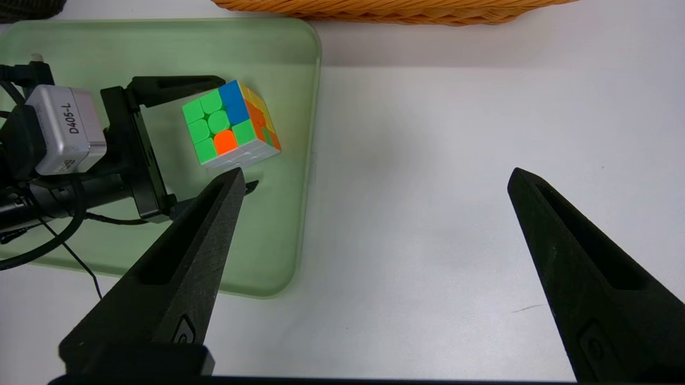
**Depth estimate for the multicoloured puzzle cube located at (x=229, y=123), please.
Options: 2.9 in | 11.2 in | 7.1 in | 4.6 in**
11.2 in

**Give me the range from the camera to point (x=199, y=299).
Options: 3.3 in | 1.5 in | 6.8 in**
3.3 in

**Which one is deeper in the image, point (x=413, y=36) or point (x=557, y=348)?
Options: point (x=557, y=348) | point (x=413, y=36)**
point (x=413, y=36)

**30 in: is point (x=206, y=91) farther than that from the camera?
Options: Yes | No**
No

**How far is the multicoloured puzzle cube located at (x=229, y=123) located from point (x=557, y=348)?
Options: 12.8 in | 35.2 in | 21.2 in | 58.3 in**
12.8 in

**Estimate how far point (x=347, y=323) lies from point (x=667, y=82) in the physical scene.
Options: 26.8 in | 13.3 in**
13.3 in

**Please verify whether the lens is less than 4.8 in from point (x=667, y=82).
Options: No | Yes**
No

